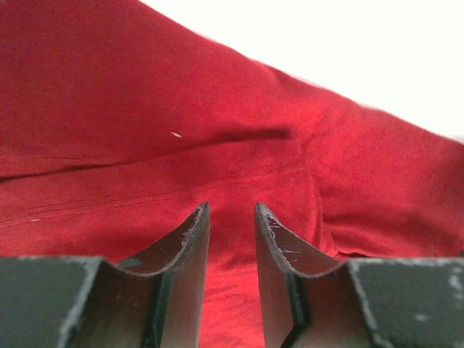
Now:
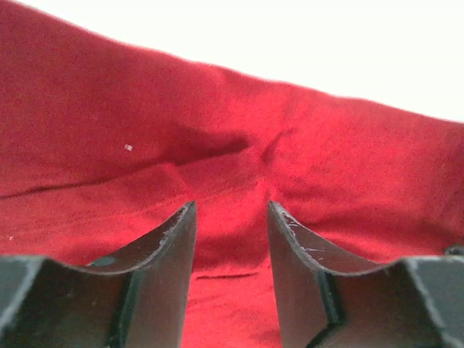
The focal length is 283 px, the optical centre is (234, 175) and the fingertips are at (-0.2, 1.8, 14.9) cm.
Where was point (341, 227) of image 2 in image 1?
[353, 222]
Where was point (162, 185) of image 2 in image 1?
[207, 168]
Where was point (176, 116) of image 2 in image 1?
[227, 108]
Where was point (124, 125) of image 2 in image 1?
[175, 112]
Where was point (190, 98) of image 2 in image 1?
[243, 92]
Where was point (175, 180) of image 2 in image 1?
[220, 163]
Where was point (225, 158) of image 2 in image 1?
[269, 147]
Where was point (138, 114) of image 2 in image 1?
[191, 103]
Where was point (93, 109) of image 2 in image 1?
[147, 92]
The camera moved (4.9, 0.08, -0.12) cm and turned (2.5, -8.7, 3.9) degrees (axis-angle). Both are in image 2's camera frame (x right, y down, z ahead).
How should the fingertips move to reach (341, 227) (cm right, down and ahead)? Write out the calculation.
Match in image 1: (353, 222)
Lens distortion: small
Without the rotation = (353, 222) rotated by (-2.5, 8.7, -3.9) degrees = (412, 229)
Parallax in x = 412 - 341 = 71 px
Pixels from centre = 412 - 234 = 178 px
Depth = (focal length * move right - pixels from centre * move ahead) / parallax = (283 * 4.9 - 178 * (-0.12)) / 71 = (1386.7 - (-21.36)) / 71 = 1408.06 / 71 = 19.8 cm
Right of the camera = (x - centre x) * depth / focal length = (341 - 234) * 19.8 / 283 = 7.5 cm
Down from the camera = (y - centre y) * depth / focal length = (227 - 175) * 19.8 / 283 = 3.6 cm
From the fingertips = (right, down, depth) - fingertips = (7.5, 3.6, 19.8) - (-0.2, 1.8, 14.9) = (7.7, 1.8, 4.9) cm
Between the fingers? no
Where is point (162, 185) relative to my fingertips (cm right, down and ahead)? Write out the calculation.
Match in image 1: (207, 168)
Lens distortion: small
Without the rotation = (207, 168) rotated by (-2.5, 8.7, -3.9) degrees = (250, 181)
Parallax in x = 250 - 162 = 88 px
Pixels from centre = 250 - 234 = 16 px
Depth = (focal length * move right - pixels from centre * move ahead) / parallax = (283 * 4.9 - 16 * (-0.12)) / 88 = (1386.7 - (-1.92)) / 88 = 1388.62 / 88 = 15.8 cm
Right of the camera = (x - centre x) * depth / focal length = (162 - 234) * 15.8 / 283 = -4.0 cm
Down from the camera = (y - centre y) * depth / focal length = (185 - 175) * 15.8 / 283 = 0.6 cm
From the fingertips = (right, down, depth) - fingertips = (-4.0, 0.6, 15.8) - (-0.2, 1.8, 14.9) = (-3.8, -1.2, 0.9) cm
Between the fingers? maybe
